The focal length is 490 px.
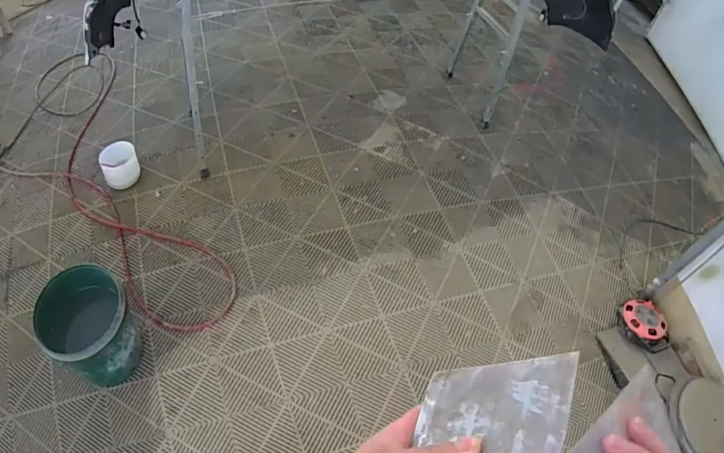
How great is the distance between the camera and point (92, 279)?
1.30 m

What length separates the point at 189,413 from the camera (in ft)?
4.60

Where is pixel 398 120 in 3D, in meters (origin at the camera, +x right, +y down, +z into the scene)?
(0.165, -0.515, 2.306)

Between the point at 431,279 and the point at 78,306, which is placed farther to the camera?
the point at 431,279

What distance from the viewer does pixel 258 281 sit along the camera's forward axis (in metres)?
1.72

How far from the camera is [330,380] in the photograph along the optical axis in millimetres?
1514

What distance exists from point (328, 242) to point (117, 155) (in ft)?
3.14

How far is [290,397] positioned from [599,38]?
74.95 inches

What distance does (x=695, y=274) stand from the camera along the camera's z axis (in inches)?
61.99

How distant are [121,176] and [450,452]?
6.233ft

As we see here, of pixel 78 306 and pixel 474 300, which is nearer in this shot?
pixel 78 306

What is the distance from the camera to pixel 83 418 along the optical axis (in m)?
1.36

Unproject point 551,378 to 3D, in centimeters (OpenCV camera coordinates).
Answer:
(11.4, 8.8, 26.5)

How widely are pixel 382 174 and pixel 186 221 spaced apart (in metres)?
0.83

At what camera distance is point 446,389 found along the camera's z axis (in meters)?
0.30

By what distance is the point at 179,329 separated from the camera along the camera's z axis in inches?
61.69

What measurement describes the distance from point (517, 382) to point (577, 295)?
173.9 cm

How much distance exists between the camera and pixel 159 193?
1.93 meters

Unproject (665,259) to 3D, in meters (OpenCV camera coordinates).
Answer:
(1.445, 0.097, 2.016)

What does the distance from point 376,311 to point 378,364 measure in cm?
19.3
